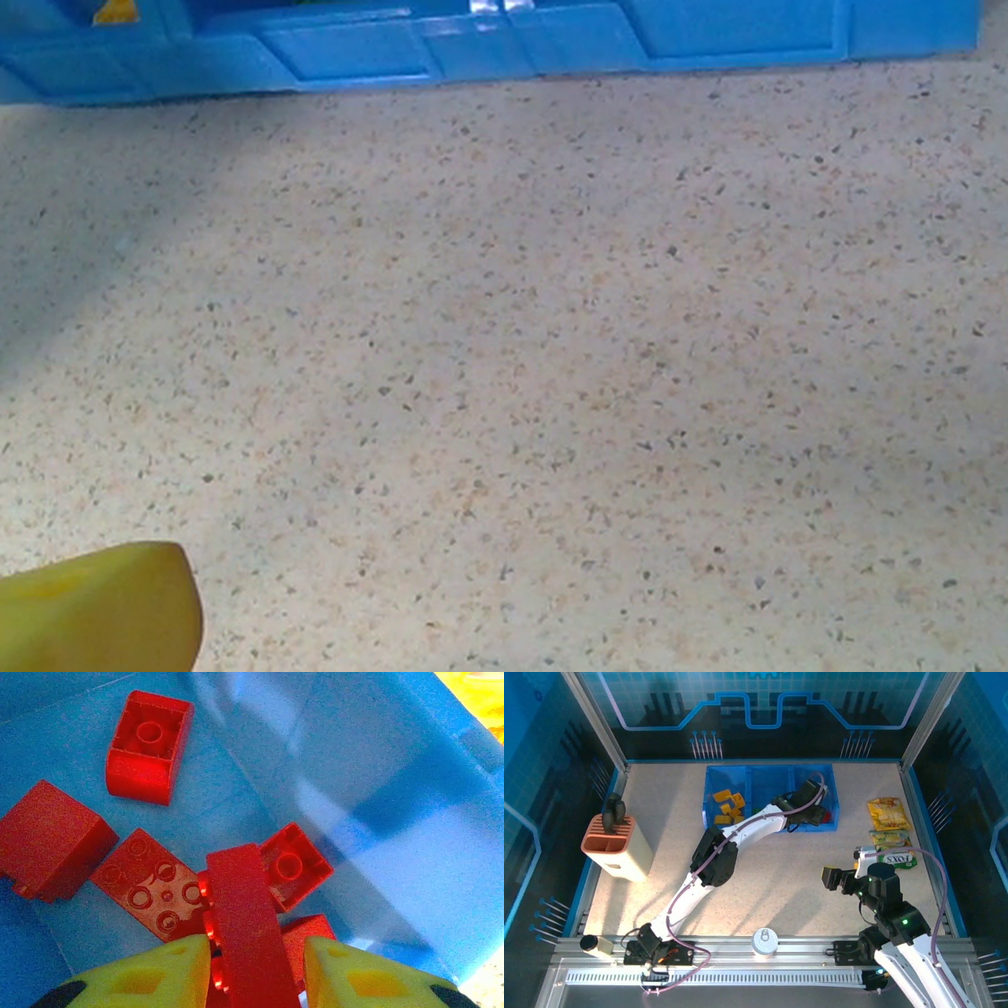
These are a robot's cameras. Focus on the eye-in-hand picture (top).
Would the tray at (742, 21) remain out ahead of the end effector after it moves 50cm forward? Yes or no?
No
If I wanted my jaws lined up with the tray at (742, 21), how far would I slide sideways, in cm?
Probably 3.9cm to the right.
